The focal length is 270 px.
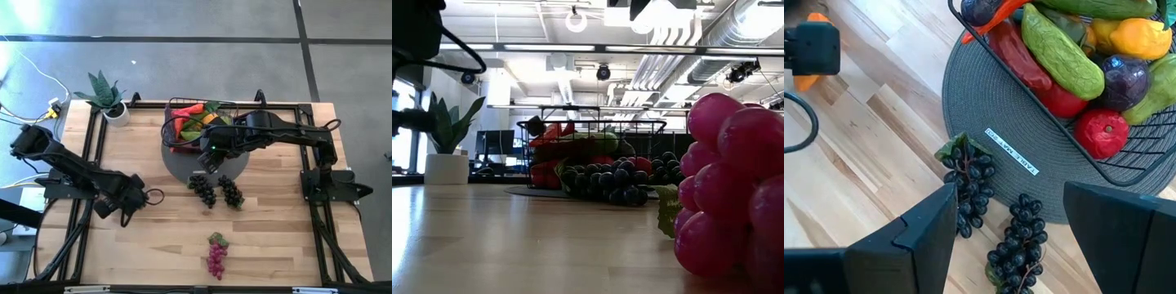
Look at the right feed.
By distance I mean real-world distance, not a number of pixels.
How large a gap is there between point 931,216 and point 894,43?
42.3cm

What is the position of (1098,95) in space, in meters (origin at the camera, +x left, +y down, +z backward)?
(-0.143, -0.061, -0.313)

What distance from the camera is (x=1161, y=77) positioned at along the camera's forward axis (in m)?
0.314

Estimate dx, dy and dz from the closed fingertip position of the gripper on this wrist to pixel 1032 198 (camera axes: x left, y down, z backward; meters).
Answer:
(-0.063, 0.056, -0.274)

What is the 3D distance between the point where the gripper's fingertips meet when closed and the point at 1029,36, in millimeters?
244

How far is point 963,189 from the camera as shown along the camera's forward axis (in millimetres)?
365

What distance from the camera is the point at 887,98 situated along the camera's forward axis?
1.386 ft

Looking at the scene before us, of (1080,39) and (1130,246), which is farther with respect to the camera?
(1080,39)

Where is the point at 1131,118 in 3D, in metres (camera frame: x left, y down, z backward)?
(-0.195, -0.037, -0.334)

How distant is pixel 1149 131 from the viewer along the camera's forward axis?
37.6 centimetres

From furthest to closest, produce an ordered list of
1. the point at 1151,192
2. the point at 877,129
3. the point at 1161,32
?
1. the point at 877,129
2. the point at 1151,192
3. the point at 1161,32

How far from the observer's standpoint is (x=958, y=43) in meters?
0.419

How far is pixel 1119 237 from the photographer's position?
0.226 ft

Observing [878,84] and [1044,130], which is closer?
[1044,130]

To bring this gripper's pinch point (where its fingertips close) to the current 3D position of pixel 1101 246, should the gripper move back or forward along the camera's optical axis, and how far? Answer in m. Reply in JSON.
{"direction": "back", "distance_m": 0.031}

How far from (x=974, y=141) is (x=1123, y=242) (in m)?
0.300

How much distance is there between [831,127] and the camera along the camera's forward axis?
427mm

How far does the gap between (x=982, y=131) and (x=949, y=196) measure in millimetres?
314

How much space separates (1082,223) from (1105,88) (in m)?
0.257

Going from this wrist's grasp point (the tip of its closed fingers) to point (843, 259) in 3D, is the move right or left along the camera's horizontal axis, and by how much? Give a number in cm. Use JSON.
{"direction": "left", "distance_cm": 3.1}

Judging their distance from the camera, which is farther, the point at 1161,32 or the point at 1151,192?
the point at 1151,192

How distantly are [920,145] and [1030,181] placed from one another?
174 mm

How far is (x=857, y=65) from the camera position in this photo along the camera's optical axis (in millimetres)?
433

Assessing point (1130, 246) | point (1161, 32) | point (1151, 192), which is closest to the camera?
point (1130, 246)

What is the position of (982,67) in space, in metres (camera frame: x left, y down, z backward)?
(-0.005, -0.123, -0.412)

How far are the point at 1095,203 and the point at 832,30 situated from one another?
35.5cm

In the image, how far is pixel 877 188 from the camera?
409 mm
